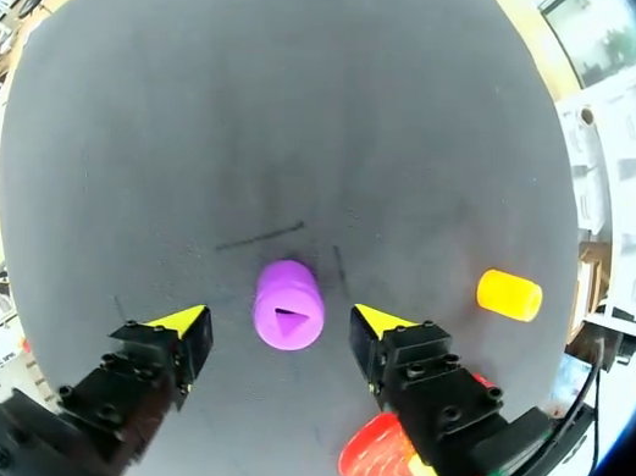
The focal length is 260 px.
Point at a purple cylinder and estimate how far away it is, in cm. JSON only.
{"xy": [286, 303], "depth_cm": 9.7}
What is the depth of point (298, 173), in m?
0.152
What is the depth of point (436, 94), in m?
0.154
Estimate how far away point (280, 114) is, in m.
0.152
